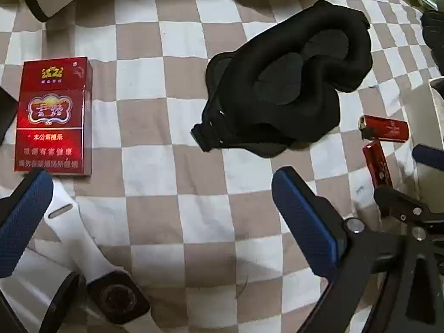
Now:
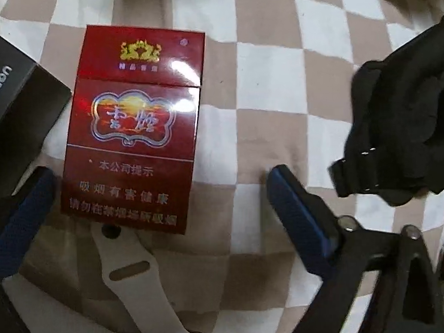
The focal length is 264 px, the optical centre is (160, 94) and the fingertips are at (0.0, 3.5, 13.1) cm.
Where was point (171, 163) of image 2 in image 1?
[71, 130]
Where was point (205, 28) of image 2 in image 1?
[95, 54]
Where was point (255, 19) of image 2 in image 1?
[129, 43]
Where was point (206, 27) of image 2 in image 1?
[97, 53]
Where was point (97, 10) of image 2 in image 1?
[32, 53]
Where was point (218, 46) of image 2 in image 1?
[104, 65]
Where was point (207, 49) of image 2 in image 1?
[95, 66]
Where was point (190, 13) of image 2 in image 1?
[87, 46]
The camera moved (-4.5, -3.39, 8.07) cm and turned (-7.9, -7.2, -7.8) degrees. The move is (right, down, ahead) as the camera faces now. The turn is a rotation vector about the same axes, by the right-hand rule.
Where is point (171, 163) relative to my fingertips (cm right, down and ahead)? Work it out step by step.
Same point in image 1: (71, 130)
Lens distortion: small
Without the rotation = (71, 130) rotated by (7.9, 7.2, 7.8) degrees = (106, 83)
Parallax in y = 83 − 163 = -80 px
Pixels from centre = 83 − 94 = -11 px
Depth = (focal length × move down − pixels from centre × move ahead) ÷ parallax = (264 × (-3.39) − (-11) × 8.07) ÷ (-80) = (-894.96 − (-88.77)) ÷ (-80) = -806.19 ÷ (-80) = 10.1 cm
Right of the camera = (x − centre x) × depth ÷ focal length = (171 − 160) × 10.1 ÷ 264 = 0.4 cm
Down from the camera = (y − centre y) × depth ÷ focal length = (163 − 94) × 10.1 ÷ 264 = 2.6 cm
Offset = (right, down, depth) − fingertips = (0.4, 2.6, 10.1) − (0.0, 3.5, 13.1) = (0.4, -0.9, -3.0) cm
Between the fingers? maybe
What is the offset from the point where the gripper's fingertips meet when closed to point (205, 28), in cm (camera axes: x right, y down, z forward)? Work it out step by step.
Same point in image 1: (95, 54)
Lens distortion: small
Without the rotation = (95, 54) rotated by (7.9, 7.2, 7.8) degrees = (136, 11)
Parallax in x = 136 − 205 = -69 px
Pixels from centre = 136 − 160 = -24 px
Depth = (focal length × move right − pixels from centre × move ahead) ÷ parallax = (264 × (-4.5) − (-24) × 8.07) ÷ (-69) = (-1188 − (-193.68)) ÷ (-69) = -994.32 ÷ (-69) = 14.4 cm
Right of the camera = (x − centre x) × depth ÷ focal length = (205 − 160) × 14.4 ÷ 264 = 2.5 cm
Down from the camera = (y − centre y) × depth ÷ focal length = (28 − 94) × 14.4 ÷ 264 = -3.6 cm
Offset = (right, down, depth) − fingertips = (2.5, -3.6, 14.4) − (0.0, 3.5, 13.1) = (2.5, -7.1, 1.3) cm
Between the fingers? no
